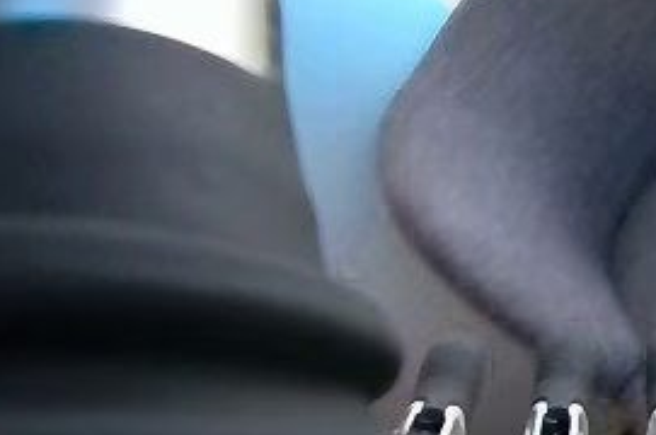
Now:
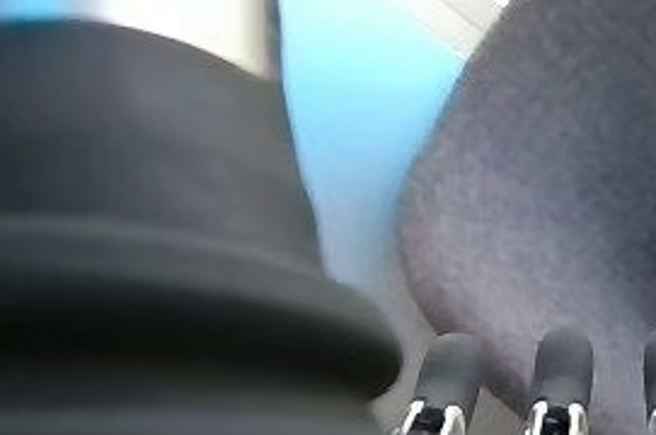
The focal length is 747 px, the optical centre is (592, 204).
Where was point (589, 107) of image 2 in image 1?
[549, 63]
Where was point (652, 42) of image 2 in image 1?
[607, 14]
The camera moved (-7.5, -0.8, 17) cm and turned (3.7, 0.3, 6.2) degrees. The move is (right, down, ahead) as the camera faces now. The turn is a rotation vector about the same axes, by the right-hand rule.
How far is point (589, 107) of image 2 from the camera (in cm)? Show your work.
In image 1: (549, 63)
Lens distortion: small
Corrected for the turn = (549, 63) rotated by (-3.7, -0.3, -6.2) degrees = (533, 118)
Disparity in x = 533 - 589 = -56 px
Pixels from centre = 533 - 592 = -59 px
Depth = (focal length * move right - pixels from centre * move ahead) / disparity = (747 * (-7.5) - (-59) * 17) / (-56) = (-5602.5 - (-1003)) / (-56) = -4599.5 / (-56) = 82.1 cm
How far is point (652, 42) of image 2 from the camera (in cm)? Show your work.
In image 1: (607, 14)
Lens distortion: small
Corrected for the turn = (607, 14) rotated by (-3.7, -0.3, -6.2) degrees = (585, 64)
Disparity in x = 585 - 652 = -67 px
Pixels from centre = 585 - 592 = -7 px
Depth = (focal length * move right - pixels from centre * move ahead) / disparity = (747 * (-7.5) - (-7) * 17) / (-67) = (-5602.5 - (-119)) / (-67) = -5483.5 / (-67) = 81.8 cm
